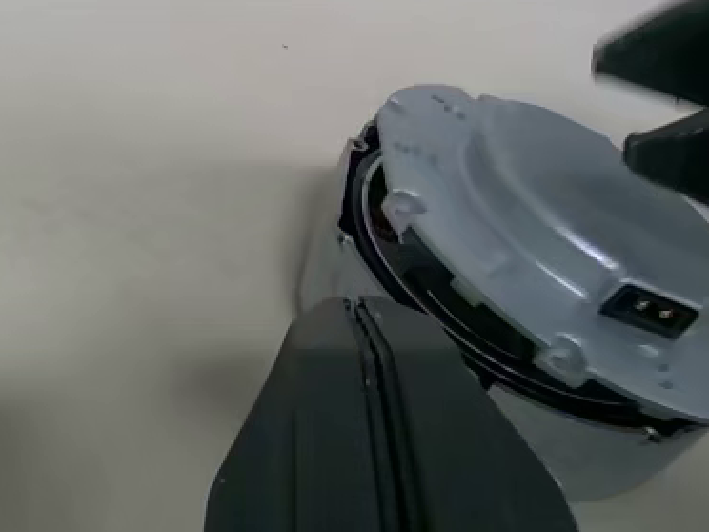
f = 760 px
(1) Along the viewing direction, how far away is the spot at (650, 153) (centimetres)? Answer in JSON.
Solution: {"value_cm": 13.1}
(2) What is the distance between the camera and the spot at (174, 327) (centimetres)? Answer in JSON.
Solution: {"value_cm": 15.0}
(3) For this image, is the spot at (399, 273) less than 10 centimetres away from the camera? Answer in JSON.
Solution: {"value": false}
